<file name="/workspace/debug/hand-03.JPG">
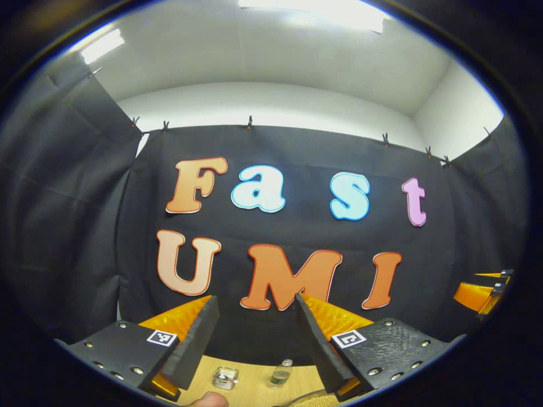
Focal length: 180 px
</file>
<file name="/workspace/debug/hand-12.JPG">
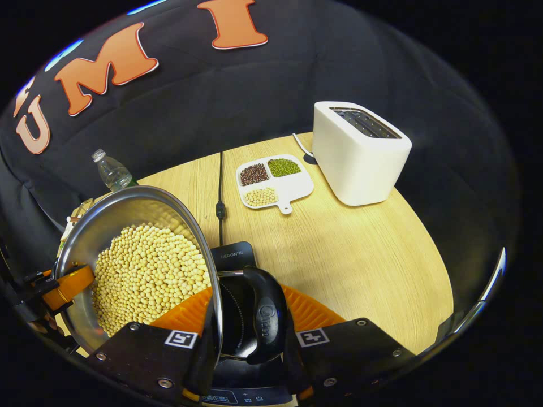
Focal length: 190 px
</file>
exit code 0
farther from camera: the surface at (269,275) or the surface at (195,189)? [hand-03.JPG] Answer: Of the two, the surface at (269,275) and the surface at (195,189), the farther is the surface at (195,189).
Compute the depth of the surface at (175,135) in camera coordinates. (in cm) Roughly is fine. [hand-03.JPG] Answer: The depth of the surface at (175,135) is 56 cm.
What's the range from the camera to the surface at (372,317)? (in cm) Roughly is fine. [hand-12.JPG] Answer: Relative to the camera, the surface at (372,317) sits at a depth of 17 cm.
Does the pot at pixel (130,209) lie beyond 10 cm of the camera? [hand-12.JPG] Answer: Yes.
